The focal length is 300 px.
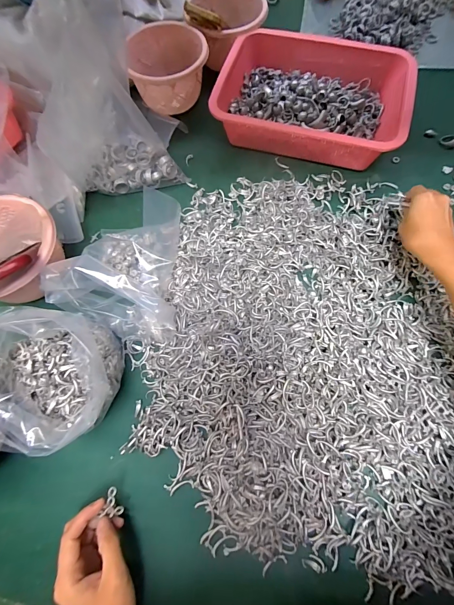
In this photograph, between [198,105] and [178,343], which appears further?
[198,105]

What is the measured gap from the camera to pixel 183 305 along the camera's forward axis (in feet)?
1.305

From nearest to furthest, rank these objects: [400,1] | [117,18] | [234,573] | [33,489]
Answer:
[234,573] → [33,489] → [117,18] → [400,1]

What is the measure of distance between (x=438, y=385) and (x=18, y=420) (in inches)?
18.88

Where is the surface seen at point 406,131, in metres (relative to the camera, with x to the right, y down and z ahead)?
(0.258, -0.246, 0.427)

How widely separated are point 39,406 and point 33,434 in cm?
3.6

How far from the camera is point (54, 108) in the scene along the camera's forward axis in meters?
0.453

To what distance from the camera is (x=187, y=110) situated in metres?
0.556

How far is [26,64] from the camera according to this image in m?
0.439

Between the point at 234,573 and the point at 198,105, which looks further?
the point at 198,105

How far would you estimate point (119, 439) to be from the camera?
1.206 feet

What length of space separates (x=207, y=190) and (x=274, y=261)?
0.188 meters

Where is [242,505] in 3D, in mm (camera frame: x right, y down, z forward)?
(17, 226, 331)

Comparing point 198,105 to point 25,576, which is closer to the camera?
point 25,576

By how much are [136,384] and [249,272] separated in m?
0.218

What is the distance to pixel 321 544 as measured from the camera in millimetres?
318

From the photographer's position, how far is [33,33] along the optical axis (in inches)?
18.13

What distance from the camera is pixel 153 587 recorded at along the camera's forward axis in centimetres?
31.3

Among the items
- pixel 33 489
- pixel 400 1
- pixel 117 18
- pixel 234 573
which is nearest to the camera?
pixel 234 573

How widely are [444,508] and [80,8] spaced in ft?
2.681

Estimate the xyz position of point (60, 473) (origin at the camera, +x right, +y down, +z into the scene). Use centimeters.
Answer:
(-20.4, 20.9, 36.4)

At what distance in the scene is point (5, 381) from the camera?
350mm

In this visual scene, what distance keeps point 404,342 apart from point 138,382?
0.348 metres
